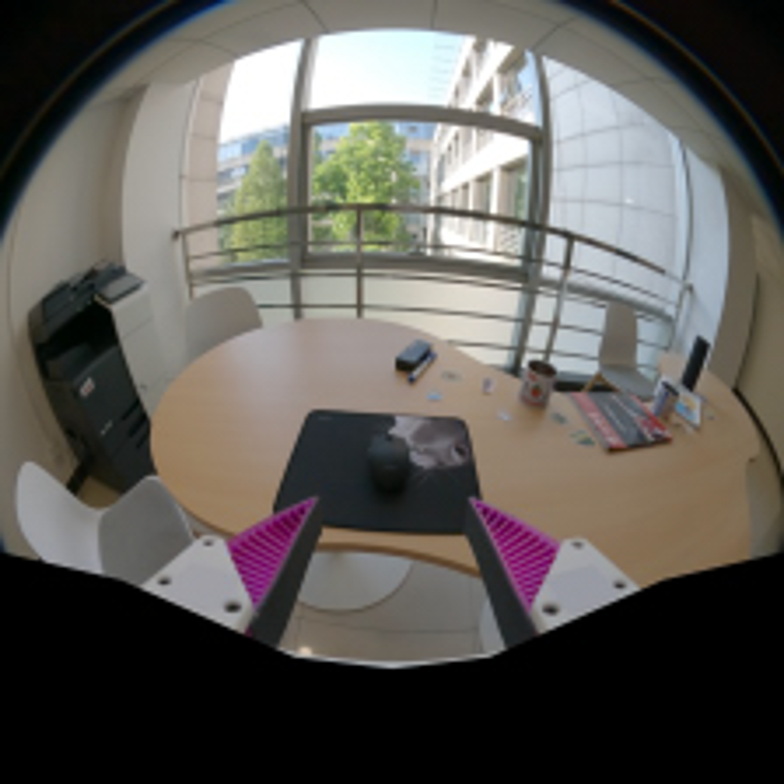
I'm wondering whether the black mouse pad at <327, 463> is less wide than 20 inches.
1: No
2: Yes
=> 2: Yes
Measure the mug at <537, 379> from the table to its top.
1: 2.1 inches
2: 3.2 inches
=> 2: 3.2 inches
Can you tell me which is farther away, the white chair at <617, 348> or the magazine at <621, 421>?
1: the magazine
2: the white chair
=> 2: the white chair
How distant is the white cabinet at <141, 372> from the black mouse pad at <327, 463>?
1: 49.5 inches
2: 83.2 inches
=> 1: 49.5 inches
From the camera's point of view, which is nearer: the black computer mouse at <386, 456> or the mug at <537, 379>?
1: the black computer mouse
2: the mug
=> 1: the black computer mouse
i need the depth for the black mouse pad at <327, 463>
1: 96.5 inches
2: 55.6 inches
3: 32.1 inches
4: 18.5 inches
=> 4: 18.5 inches
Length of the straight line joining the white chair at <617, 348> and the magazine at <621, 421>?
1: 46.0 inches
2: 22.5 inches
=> 1: 46.0 inches
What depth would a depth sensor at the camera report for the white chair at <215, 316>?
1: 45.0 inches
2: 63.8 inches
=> 1: 45.0 inches
